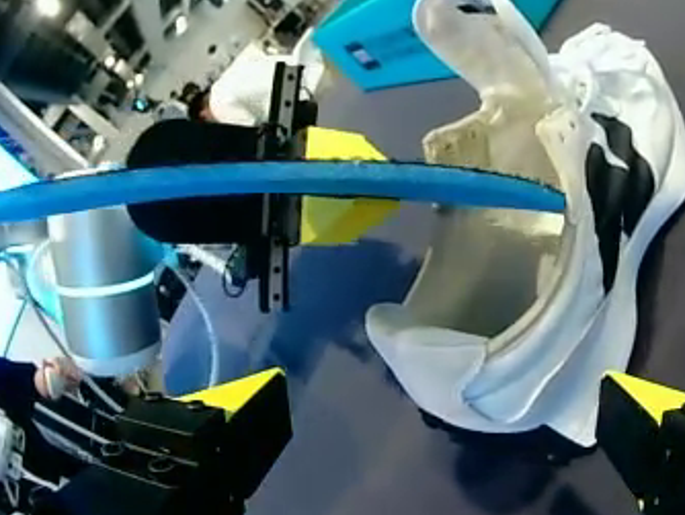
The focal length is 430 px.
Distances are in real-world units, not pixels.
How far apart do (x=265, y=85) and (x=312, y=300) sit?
2.012 meters

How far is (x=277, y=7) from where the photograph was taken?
20.797ft

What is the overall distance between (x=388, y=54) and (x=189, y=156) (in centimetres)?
41.7

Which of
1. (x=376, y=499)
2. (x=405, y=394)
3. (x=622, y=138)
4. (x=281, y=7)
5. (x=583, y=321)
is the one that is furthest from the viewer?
(x=281, y=7)

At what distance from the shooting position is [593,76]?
18.9cm

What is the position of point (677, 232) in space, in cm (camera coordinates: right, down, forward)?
(18.6, -1.1, 18.9)

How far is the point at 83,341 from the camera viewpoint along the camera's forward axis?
348 mm

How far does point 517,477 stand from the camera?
0.654 ft

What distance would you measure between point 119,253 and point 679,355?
410 mm

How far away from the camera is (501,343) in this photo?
14.8cm

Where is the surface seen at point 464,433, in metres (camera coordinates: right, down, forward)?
(0.069, 0.109, 0.241)

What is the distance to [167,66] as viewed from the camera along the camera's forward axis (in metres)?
6.622

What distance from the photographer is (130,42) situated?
248.16 inches

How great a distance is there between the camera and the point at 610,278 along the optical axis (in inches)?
6.70

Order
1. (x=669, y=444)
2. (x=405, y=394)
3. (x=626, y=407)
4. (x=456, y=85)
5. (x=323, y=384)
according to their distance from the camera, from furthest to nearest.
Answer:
(x=456, y=85), (x=323, y=384), (x=405, y=394), (x=626, y=407), (x=669, y=444)

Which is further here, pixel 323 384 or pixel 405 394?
pixel 323 384

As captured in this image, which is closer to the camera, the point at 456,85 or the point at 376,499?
the point at 376,499

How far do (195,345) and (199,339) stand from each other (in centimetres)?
1.4

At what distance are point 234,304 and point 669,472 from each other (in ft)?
2.072

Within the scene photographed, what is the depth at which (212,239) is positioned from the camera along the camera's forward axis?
0.742ft

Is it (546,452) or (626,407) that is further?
(546,452)

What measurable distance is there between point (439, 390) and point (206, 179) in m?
0.109

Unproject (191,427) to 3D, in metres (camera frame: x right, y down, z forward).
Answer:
(-0.031, 0.033, 0.078)
